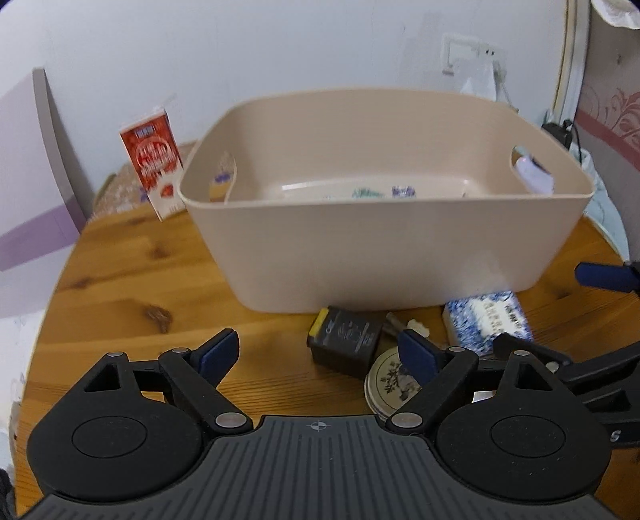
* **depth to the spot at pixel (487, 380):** 8 cm
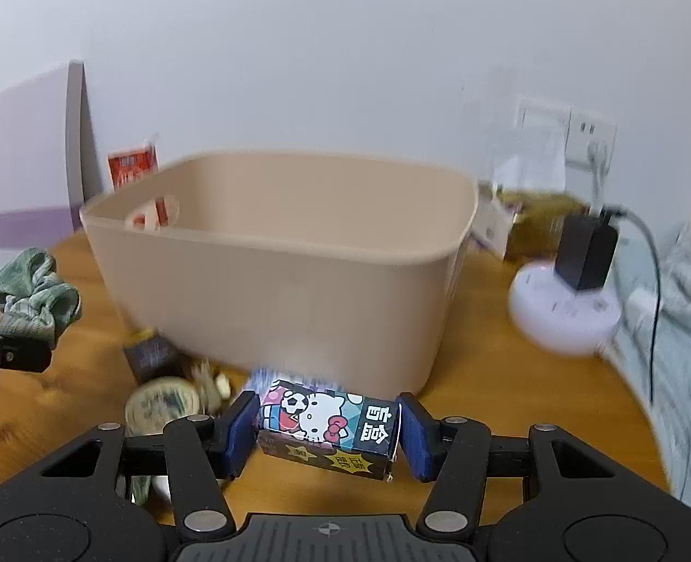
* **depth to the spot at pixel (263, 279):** 24 cm
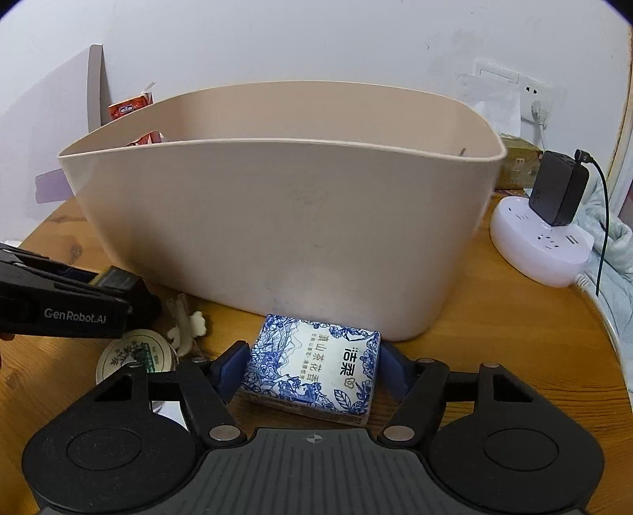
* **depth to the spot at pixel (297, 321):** 15 cm
